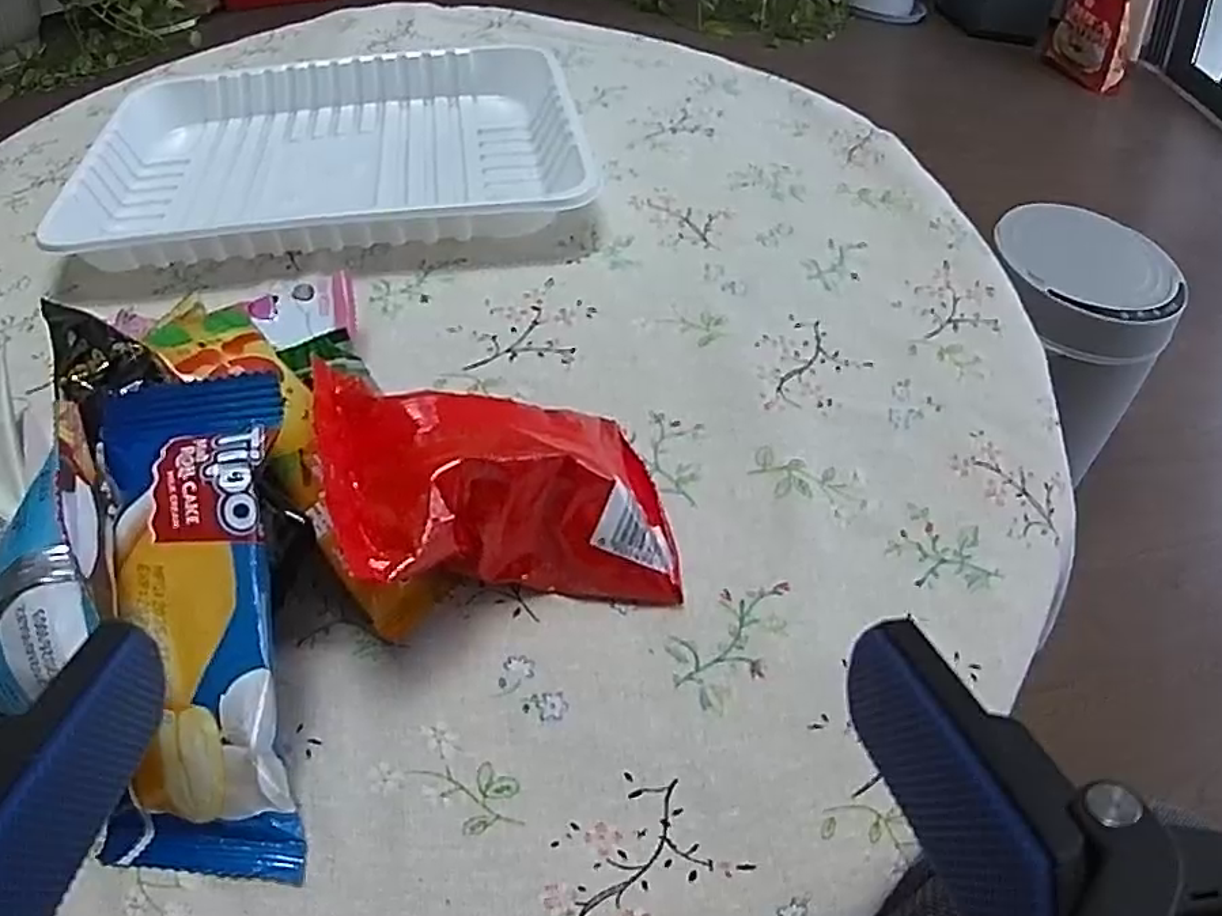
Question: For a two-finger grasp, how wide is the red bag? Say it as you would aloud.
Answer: two inches

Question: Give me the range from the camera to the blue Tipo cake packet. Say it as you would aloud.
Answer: eight inches

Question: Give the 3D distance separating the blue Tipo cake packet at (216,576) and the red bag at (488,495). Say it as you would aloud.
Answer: three inches

